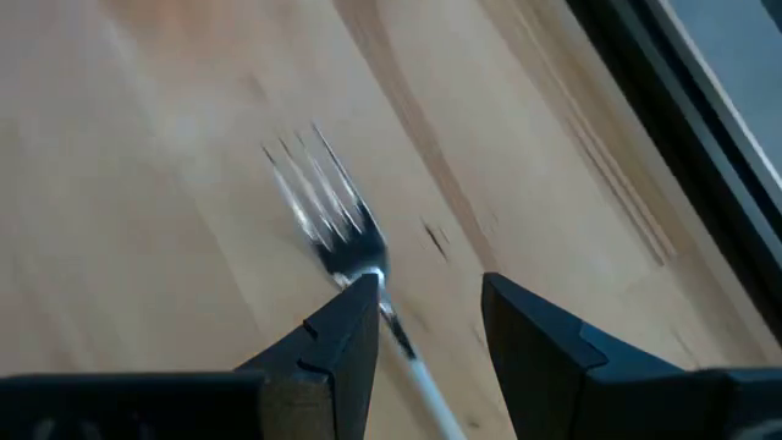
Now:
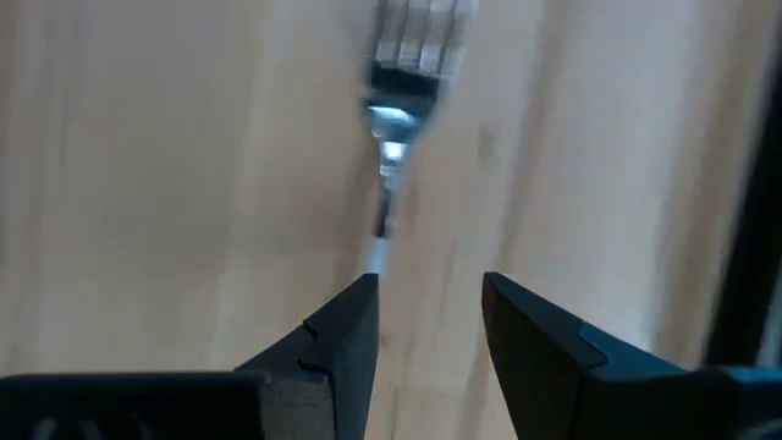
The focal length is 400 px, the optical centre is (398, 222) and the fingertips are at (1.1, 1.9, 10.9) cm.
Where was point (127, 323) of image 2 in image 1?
out of view
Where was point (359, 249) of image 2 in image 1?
[405, 378]
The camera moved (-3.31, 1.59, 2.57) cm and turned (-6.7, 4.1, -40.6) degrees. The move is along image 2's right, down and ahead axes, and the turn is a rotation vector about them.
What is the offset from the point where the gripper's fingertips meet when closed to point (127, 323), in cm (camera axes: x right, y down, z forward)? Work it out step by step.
Match in image 1: out of view, so can't triangulate
Depth ≈ 11.5 cm
Right of the camera = (x − centre x) × depth ÷ focal length = (127 − 398) × 11.5 ÷ 400 = -7.8 cm
Down from the camera = (y − centre y) × depth ÷ focal length = (323 − 222) × 11.5 ÷ 400 = 2.9 cm
Offset = (right, down, depth) − fingertips = (-7.8, 2.9, 11.5) − (1.1, 1.9, 10.9) = (-8.9, 1.0, 0.6) cm
Is that point where the fingertips would close? no
